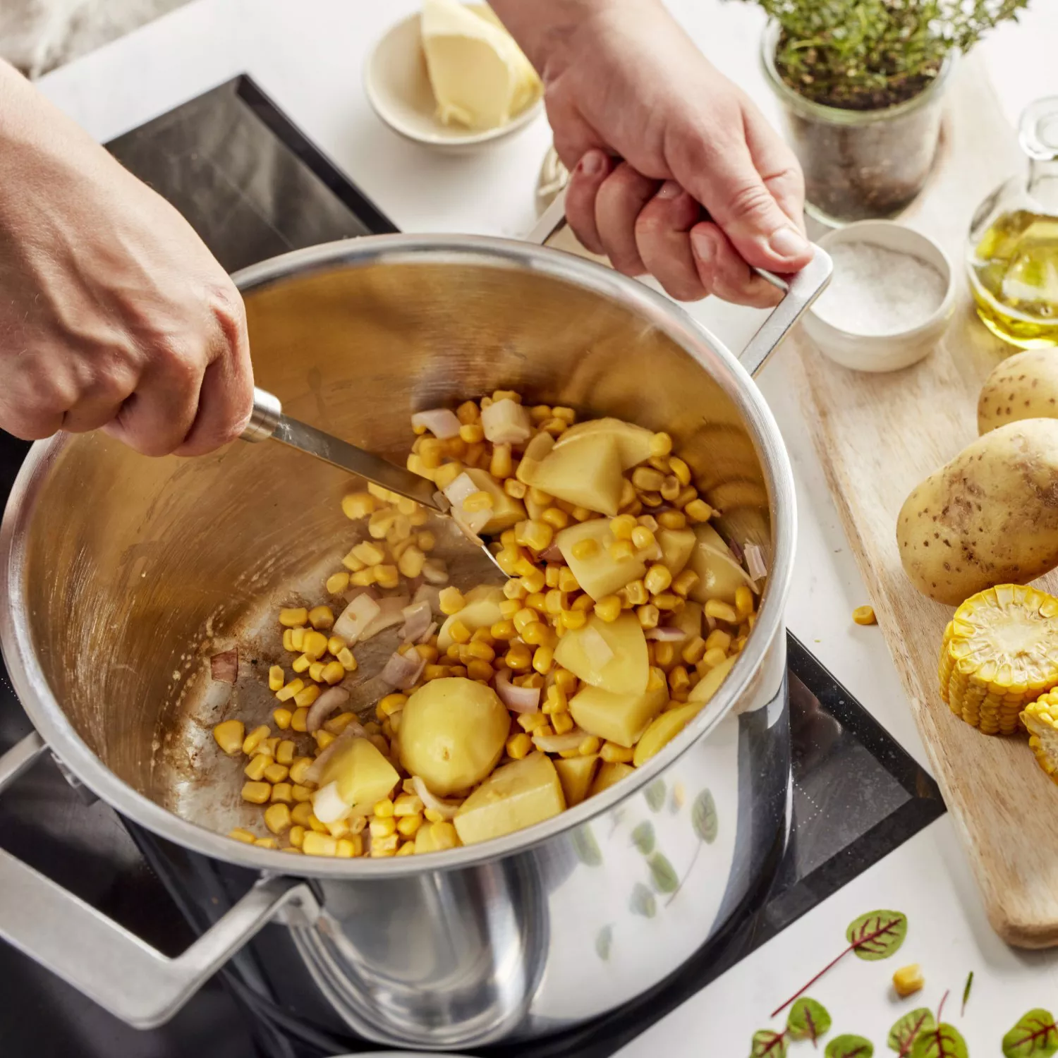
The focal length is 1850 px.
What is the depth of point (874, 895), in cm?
68.2
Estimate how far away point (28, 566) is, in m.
0.655
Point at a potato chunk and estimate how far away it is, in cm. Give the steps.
Pixel: (453, 733)
Edge pixels: (429, 786), (476, 681)
Size in the image = sqrt((476 - 429)^2 + (786 - 681)^2) = 115 px
Real size ≈ 4.4 cm
Distance = focal length * real size / size in the image = 1850 * 4.4 / 115 = 70.8 cm
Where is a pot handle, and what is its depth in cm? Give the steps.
Pixel: (779, 314)
Edge pixels: (537, 221), (804, 310)
Size in the image = sqrt((804 - 537)^2 + (310 - 221)^2) = 281 px
Real size ≈ 10.4 cm
Distance = focal length * real size / size in the image = 1850 * 10.4 / 281 = 68.5 cm
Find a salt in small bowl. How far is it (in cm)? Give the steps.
Pixel: (892, 341)
Edge pixels: (865, 370), (910, 228)
Size in the image = sqrt((910 - 865)^2 + (370 - 228)^2) = 149 px
Real size ≈ 6.2 cm
Distance = focal length * real size / size in the image = 1850 * 6.2 / 149 = 77.0 cm
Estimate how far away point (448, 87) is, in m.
0.857
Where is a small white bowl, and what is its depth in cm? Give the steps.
Pixel: (417, 95)
Edge pixels: (370, 57), (493, 142)
Size in the image = sqrt((493 - 370)^2 + (142 - 57)^2) = 150 px
Real size ≈ 7.0 cm
Distance = focal length * real size / size in the image = 1850 * 7.0 / 150 = 86.3 cm
